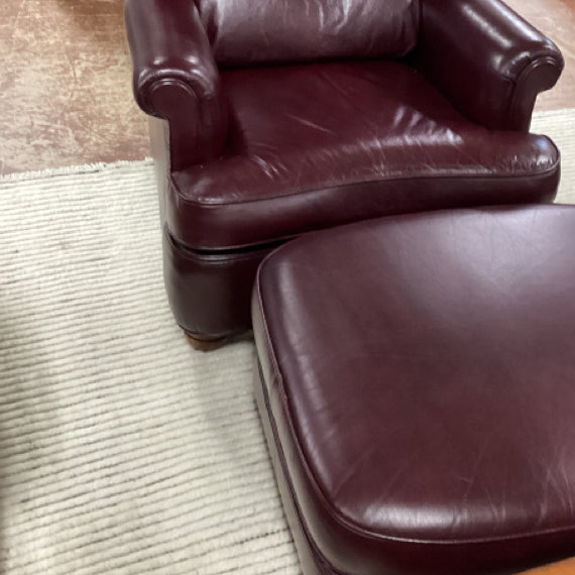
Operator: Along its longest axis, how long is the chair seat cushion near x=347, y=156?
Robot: Approx. 73 centimeters
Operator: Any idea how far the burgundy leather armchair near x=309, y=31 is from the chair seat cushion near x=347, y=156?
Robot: Approx. 39 centimeters
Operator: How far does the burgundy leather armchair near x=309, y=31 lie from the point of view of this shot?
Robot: Approx. 270 centimeters
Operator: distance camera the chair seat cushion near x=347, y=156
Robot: Approx. 243 centimeters
